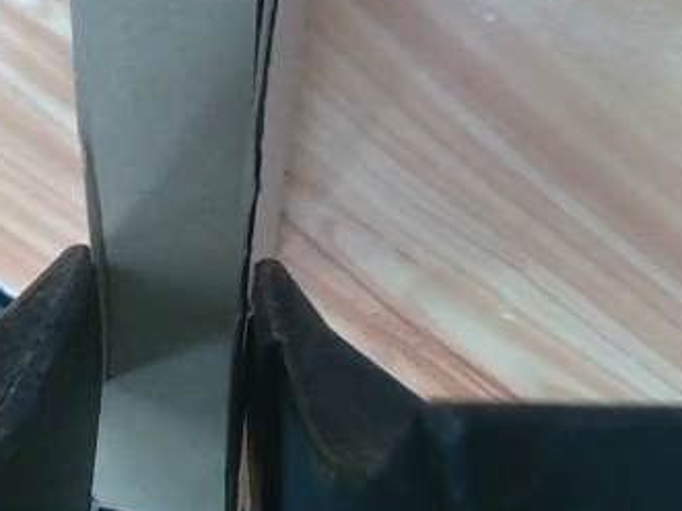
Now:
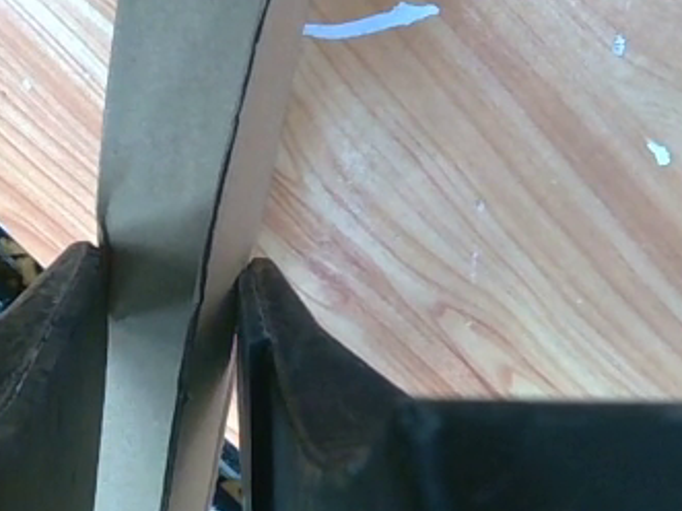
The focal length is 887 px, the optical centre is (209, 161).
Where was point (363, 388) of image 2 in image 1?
on the gripper
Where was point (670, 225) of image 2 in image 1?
[459, 47]
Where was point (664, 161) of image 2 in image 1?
out of view
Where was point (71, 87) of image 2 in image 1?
out of view
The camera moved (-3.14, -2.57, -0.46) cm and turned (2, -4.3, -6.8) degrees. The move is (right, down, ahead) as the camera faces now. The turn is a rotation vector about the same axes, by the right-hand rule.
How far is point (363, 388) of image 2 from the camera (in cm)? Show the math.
Same point in image 1: it moves with the camera, so can't triangulate
Estimated depth: about 8.7 cm
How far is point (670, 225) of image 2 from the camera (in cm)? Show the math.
Same point in image 1: (459, 47)
Lens distortion: small
With the camera's turn undone = (459, 47) rotated by (-2, 4.3, 6.8) degrees = (542, 111)
Parallax in x = 542 - 670 = -128 px
Pixels from centre = 542 - 209 = 333 px
Depth = (focal length * move right - pixels from centre * move ahead) / parallax = (887 * (-3.14) - 333 * (-0.46)) / (-128) = (-2785.18 - (-153.18)) / (-128) = -2632 / (-128) = 20.6 cm
